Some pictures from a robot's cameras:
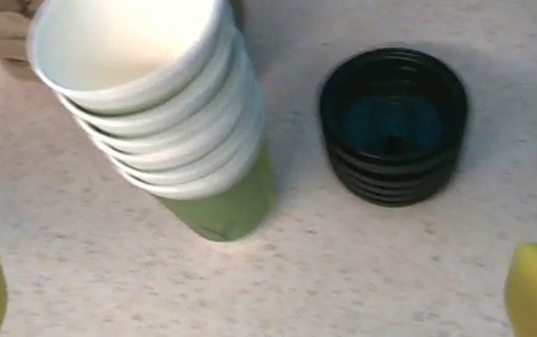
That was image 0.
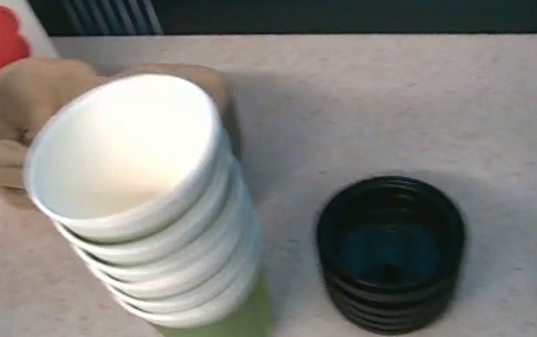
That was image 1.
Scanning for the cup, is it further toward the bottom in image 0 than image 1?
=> no
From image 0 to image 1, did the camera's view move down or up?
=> up
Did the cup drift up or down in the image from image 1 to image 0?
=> up
